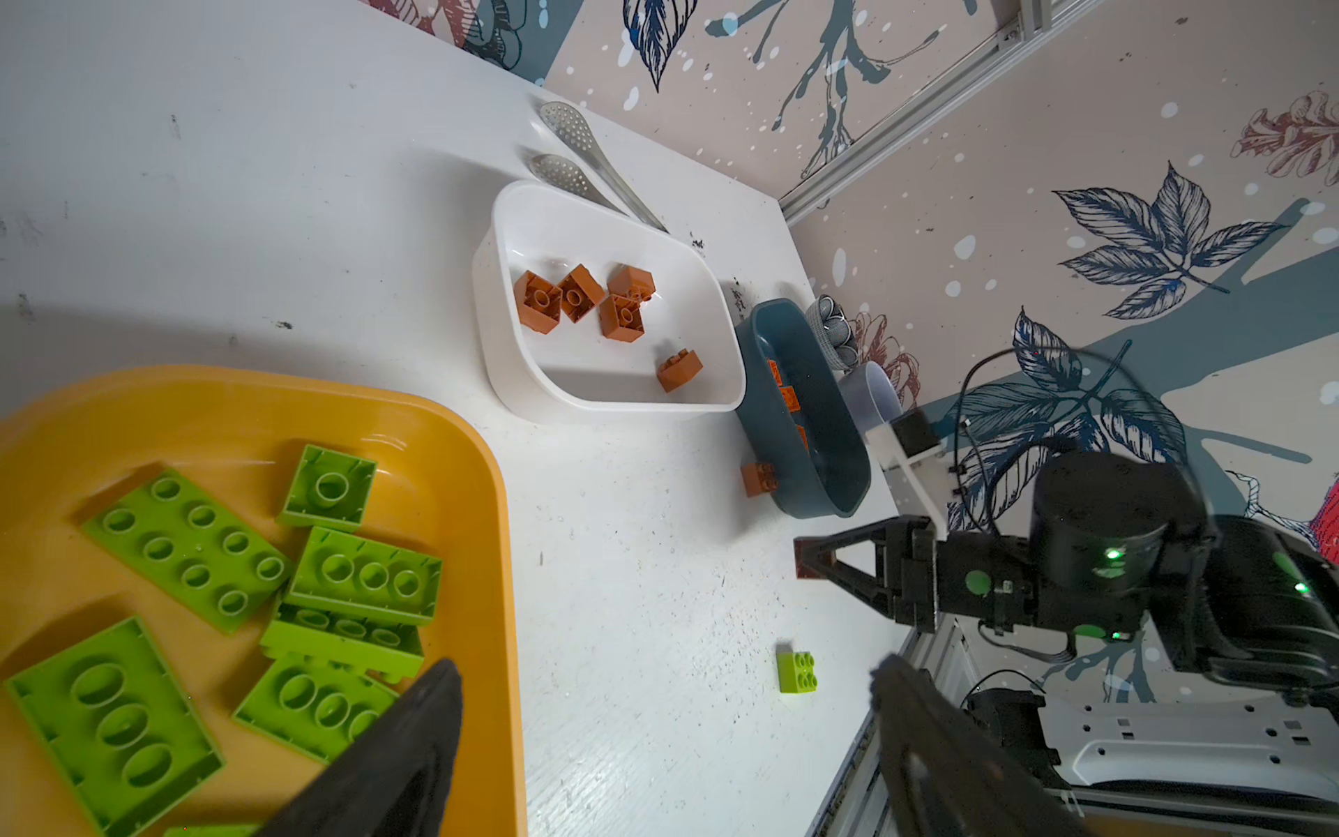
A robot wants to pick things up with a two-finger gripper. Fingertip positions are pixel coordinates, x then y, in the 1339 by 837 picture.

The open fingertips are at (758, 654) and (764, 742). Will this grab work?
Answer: No

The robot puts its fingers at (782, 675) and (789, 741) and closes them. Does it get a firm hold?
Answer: No

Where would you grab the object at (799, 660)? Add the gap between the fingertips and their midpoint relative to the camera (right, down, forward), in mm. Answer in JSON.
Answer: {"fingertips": [[782, 635], [800, 711]], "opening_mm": 62, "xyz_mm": [120, 236, 450]}

